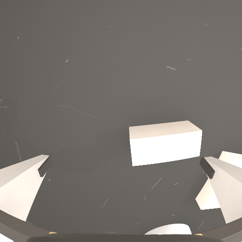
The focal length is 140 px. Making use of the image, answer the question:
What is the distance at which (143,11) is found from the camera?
107 millimetres

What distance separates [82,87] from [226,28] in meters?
0.18

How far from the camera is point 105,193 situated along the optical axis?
168 mm

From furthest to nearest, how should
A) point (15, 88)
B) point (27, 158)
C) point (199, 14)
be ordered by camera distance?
point (27, 158)
point (15, 88)
point (199, 14)

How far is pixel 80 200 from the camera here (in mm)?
175

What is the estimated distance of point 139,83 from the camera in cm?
12.8

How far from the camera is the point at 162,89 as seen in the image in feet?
0.42

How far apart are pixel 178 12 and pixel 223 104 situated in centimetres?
11.3

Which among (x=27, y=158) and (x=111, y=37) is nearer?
(x=111, y=37)

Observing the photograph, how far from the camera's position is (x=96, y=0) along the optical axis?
0.341 feet

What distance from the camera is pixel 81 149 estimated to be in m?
0.15

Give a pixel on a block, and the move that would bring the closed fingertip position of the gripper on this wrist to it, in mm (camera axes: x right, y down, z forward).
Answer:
(164,142), offset (32, -9, 23)

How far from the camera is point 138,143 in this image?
11.1cm

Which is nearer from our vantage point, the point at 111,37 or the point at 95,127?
the point at 111,37

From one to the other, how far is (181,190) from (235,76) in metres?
0.17

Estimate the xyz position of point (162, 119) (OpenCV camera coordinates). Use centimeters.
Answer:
(4.2, -0.1, 13.7)

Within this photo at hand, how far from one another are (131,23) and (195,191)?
0.23m

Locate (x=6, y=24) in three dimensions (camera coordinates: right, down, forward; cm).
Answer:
(-15.5, -12.7, 10.8)
